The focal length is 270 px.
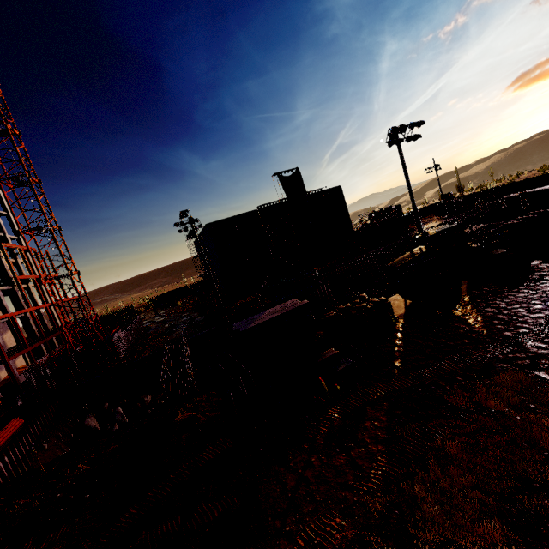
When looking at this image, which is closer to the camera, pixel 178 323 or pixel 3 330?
pixel 178 323

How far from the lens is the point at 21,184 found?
91.6 ft

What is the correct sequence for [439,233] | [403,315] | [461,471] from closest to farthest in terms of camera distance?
[461,471], [439,233], [403,315]

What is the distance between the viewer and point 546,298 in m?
13.1

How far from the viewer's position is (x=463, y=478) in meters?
6.32

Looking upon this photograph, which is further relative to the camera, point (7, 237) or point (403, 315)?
point (7, 237)

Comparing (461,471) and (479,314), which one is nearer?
(461,471)

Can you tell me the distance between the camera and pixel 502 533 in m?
5.32

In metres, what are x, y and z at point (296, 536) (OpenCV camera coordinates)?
(0.51, 6.17, 6.46)

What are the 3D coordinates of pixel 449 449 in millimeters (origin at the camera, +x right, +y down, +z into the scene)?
(4620, 4620, 7266)

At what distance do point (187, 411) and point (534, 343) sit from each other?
14.8m

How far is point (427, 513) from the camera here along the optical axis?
5988 mm

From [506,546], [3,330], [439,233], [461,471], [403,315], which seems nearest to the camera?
[506,546]

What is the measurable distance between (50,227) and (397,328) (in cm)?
3189

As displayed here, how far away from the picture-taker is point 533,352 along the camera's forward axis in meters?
9.87

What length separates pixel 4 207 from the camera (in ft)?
143

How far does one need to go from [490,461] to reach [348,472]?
3.45 metres

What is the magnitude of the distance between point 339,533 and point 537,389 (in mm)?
7180

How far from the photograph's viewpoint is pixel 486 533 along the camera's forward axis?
533cm

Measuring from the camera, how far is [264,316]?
14.6m

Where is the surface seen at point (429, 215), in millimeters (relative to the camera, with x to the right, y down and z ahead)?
(36629, -13901, 64938)

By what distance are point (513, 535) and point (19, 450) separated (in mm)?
24698

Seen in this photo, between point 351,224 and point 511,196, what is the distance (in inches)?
1340
